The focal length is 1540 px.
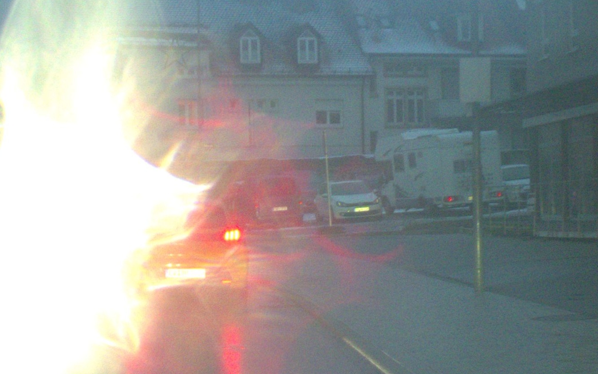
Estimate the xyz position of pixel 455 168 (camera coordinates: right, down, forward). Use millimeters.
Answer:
(5227, -626, 51254)

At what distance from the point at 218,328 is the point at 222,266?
78 cm

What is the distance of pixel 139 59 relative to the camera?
72817mm

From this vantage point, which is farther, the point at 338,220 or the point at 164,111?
the point at 164,111

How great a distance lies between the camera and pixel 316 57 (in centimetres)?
7569

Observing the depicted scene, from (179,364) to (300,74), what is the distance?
56.3m

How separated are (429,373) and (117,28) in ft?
210

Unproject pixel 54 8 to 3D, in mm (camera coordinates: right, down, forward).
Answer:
(-11952, -8619, 75357)

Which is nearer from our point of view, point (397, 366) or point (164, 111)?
point (397, 366)

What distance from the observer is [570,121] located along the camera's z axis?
38.3 metres

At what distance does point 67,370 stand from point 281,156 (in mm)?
61611

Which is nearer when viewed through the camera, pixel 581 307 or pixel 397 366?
pixel 397 366

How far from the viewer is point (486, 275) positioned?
20585 millimetres

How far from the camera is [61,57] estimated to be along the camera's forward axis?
7297 centimetres

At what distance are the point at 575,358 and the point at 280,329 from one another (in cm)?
697

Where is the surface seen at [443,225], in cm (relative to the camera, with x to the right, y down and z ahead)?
(425, 113, 4510)

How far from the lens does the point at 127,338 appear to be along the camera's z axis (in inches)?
753

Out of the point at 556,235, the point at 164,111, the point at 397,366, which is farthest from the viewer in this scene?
the point at 164,111

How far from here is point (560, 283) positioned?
21797 mm

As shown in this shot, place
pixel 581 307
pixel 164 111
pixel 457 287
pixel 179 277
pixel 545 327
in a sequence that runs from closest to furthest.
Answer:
pixel 545 327 < pixel 581 307 < pixel 179 277 < pixel 457 287 < pixel 164 111

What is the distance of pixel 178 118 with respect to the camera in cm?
7326

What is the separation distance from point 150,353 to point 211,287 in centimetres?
112

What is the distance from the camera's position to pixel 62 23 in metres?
74.7
